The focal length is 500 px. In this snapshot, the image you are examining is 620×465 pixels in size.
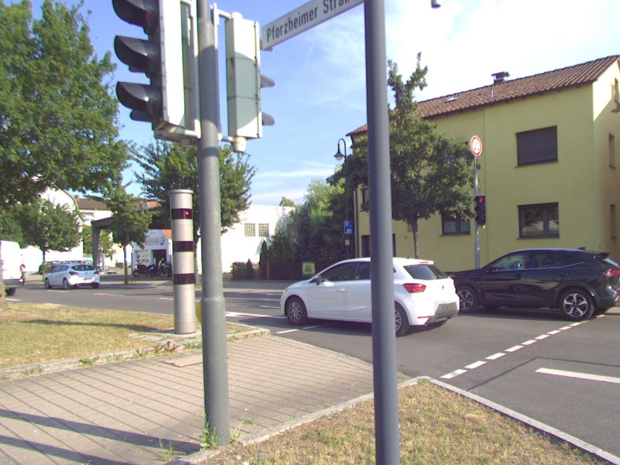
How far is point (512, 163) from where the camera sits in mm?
18763

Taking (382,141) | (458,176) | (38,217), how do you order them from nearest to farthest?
(382,141) < (458,176) < (38,217)

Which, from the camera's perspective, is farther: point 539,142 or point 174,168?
point 174,168

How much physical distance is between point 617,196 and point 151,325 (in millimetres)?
18492

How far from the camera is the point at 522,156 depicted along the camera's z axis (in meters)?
18.7

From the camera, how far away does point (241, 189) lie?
87.2ft

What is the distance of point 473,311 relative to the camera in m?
8.49

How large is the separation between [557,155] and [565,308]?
860 cm

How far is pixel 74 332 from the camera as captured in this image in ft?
31.4

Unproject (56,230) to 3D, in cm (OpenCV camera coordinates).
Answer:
(-2068, -14, 4194)

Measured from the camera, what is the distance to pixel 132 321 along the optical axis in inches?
441

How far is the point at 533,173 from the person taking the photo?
18248mm

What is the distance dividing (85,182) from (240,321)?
5522mm

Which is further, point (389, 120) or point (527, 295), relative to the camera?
point (527, 295)

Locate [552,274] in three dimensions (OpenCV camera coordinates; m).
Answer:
(5.49, 0.92, 10.87)

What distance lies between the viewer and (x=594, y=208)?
55.1 feet

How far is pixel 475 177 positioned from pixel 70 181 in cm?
1190

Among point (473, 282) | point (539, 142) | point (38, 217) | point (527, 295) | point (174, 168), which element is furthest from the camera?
point (38, 217)

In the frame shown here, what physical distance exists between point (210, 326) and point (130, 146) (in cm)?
638

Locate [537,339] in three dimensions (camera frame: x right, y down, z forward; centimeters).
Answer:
(387, 177, 813)

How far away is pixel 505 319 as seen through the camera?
1104cm

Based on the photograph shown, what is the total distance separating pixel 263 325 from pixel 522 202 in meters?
12.2

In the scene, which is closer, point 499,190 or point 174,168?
point 499,190
